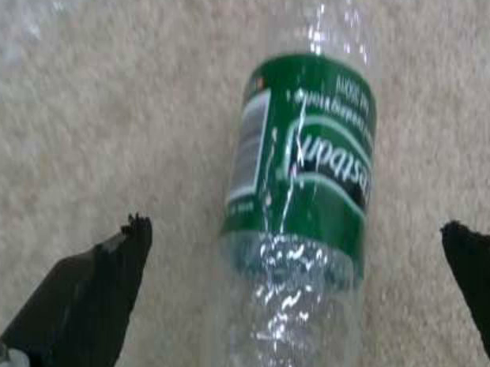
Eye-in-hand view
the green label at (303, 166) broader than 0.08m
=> Nope
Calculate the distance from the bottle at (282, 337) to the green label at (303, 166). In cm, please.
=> ~4.3cm
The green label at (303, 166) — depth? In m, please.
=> ~0.128m
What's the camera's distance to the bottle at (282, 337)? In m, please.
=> ~0.127m
